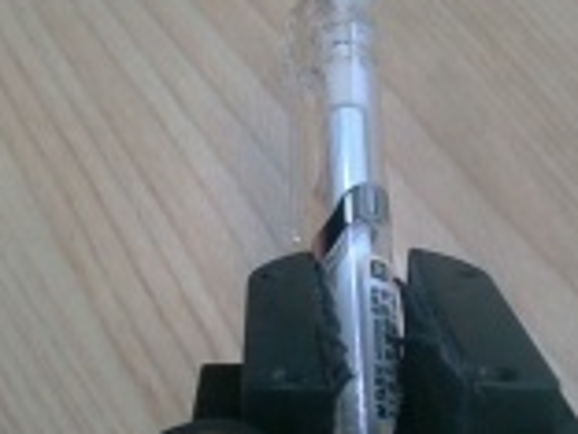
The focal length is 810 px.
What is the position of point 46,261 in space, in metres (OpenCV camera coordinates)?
(-0.048, 0.009, 0.159)

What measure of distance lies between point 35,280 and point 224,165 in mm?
44

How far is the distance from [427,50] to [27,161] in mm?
89

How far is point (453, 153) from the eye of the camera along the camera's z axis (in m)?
0.16

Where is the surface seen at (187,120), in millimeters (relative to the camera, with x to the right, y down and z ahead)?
(-22, -20, 173)

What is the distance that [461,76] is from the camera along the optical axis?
0.17 metres

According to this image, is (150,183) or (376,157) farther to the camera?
(150,183)

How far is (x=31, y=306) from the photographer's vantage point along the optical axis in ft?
0.51

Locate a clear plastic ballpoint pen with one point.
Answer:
(346,124)

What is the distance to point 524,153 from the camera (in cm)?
16.2

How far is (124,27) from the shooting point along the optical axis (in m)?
0.19

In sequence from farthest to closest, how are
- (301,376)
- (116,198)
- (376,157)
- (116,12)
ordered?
(116,12) → (116,198) → (376,157) → (301,376)

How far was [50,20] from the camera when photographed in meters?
0.19

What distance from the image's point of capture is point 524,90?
6.67 inches

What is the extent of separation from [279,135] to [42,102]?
5.4cm

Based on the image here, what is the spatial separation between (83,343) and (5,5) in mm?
92

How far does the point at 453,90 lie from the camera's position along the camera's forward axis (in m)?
0.17

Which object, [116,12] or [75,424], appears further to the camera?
[116,12]
